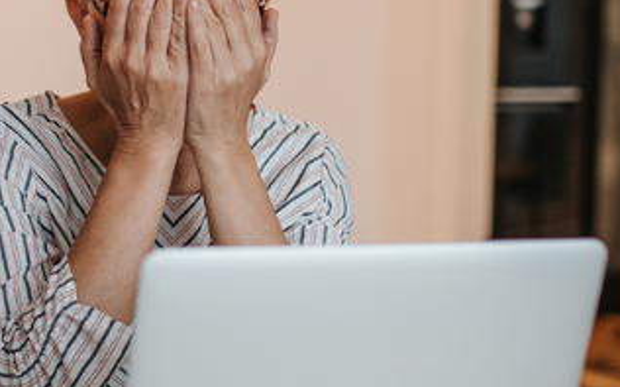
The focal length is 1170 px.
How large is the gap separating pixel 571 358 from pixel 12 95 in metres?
3.27

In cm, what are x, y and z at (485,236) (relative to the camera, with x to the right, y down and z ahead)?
(63, 16, 439)

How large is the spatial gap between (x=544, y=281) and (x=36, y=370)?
18.5 inches

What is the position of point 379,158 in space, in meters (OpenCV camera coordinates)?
(0.26, -0.13, 4.51)

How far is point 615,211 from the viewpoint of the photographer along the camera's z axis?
5355 millimetres

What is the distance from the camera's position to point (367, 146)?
4486mm

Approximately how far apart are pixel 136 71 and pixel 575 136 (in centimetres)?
428

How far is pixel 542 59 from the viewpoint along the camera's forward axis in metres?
5.14

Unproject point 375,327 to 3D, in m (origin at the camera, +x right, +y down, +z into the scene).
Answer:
(0.04, 0.08, 0.70)

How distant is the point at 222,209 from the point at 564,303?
486 millimetres

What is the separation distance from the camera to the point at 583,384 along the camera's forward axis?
395cm

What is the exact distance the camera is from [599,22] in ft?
16.9

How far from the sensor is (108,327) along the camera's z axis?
1.04 meters

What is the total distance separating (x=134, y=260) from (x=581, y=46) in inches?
172

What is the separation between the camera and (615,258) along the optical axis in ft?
17.7

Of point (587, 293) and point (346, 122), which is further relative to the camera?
point (346, 122)

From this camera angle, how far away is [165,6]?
3.84 ft

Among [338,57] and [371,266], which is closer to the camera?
[371,266]

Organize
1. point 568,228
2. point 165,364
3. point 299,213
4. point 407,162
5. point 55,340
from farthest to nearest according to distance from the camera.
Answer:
point 568,228, point 407,162, point 299,213, point 55,340, point 165,364

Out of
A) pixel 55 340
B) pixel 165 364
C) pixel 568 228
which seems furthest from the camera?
pixel 568 228

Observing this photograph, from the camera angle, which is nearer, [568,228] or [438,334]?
[438,334]

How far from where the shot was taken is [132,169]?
114 cm

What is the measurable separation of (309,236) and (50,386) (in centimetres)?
37
